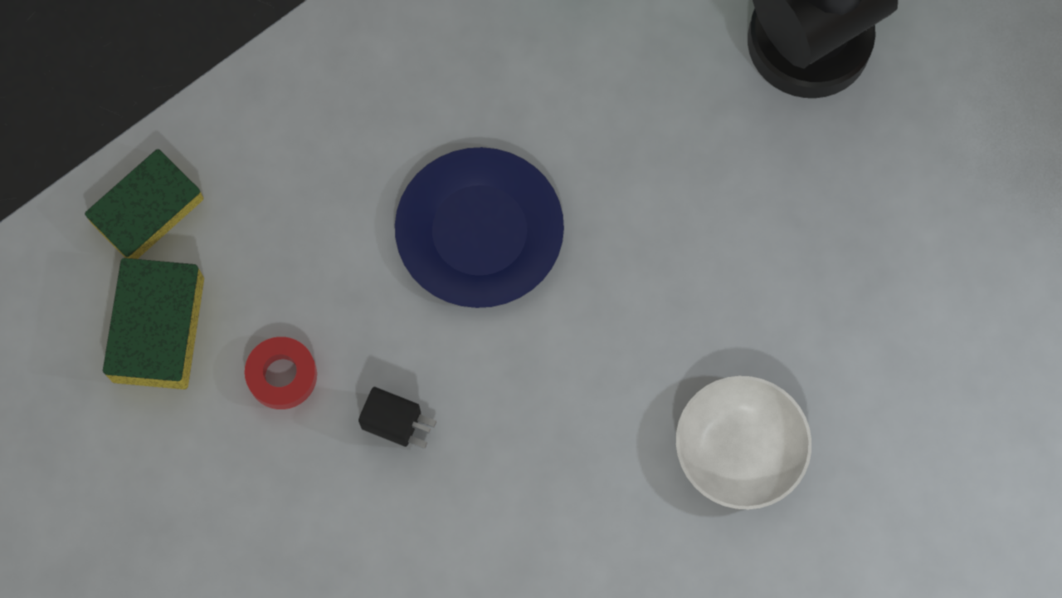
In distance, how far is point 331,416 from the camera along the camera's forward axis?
169.1cm

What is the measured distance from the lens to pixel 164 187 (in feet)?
5.668

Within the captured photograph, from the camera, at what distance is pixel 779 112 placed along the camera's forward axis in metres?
1.781

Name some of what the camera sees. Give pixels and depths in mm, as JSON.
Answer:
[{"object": "plate", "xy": [479, 227], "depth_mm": 1741}, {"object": "sponge", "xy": [144, 205], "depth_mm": 1722}]

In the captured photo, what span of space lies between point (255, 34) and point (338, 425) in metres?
1.080

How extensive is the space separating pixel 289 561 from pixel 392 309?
0.852 ft

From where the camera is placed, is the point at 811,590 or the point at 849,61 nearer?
the point at 811,590

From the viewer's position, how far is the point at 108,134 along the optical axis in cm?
257.0

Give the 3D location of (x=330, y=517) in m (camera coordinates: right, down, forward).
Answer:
(-0.187, 0.204, 1.664)

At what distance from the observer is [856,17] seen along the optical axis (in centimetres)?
167.3

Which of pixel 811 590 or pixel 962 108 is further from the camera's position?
pixel 962 108

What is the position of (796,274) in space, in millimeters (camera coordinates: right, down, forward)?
(259, -24, 1733)

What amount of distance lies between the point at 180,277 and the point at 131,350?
0.083 meters

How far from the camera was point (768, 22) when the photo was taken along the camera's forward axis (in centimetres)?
172.0

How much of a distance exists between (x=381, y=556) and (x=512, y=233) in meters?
0.337

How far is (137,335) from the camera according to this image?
1673 millimetres

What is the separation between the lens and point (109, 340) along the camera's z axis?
65.79 inches
